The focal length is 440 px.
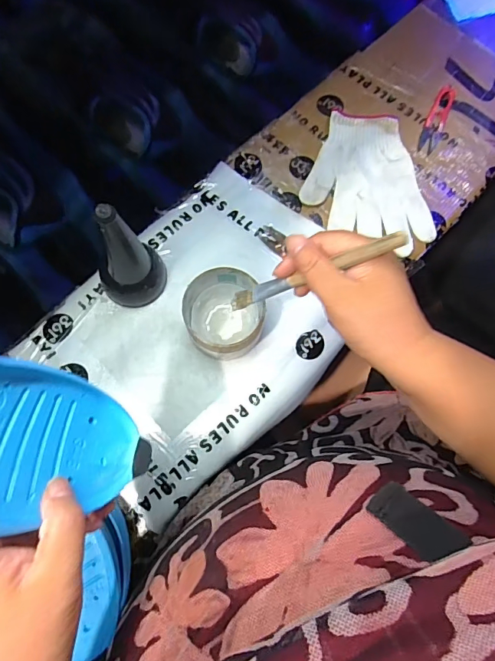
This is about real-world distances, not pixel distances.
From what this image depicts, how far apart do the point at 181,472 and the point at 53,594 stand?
0.218 m

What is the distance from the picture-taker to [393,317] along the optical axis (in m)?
0.296

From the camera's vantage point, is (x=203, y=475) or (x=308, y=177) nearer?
(x=203, y=475)

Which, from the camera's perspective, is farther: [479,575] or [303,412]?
[303,412]

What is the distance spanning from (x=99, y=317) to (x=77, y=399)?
21.4 centimetres

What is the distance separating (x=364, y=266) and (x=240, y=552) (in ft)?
0.673

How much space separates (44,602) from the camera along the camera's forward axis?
22.3 cm

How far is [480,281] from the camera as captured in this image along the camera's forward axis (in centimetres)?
67.0

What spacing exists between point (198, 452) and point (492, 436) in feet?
0.873

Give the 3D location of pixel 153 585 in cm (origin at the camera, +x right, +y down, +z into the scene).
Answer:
(-6.6, 17.9, 31.1)

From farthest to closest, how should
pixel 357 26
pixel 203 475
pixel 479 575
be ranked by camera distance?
pixel 357 26 → pixel 203 475 → pixel 479 575

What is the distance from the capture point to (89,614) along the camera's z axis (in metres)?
0.370

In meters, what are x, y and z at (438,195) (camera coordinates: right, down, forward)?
(0.234, -0.166, 0.542)

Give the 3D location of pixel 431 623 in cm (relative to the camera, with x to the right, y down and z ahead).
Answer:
(7.4, 11.9, 17.9)

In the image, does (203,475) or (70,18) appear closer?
(203,475)

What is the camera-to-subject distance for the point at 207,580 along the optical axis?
0.277 meters

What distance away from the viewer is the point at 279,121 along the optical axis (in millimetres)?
563

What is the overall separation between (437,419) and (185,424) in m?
0.246

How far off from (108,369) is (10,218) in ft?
0.731

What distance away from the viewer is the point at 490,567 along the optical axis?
0.645ft

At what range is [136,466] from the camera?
0.299 m

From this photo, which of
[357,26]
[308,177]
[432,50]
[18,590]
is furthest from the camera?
[357,26]

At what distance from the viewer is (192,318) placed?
1.444 ft
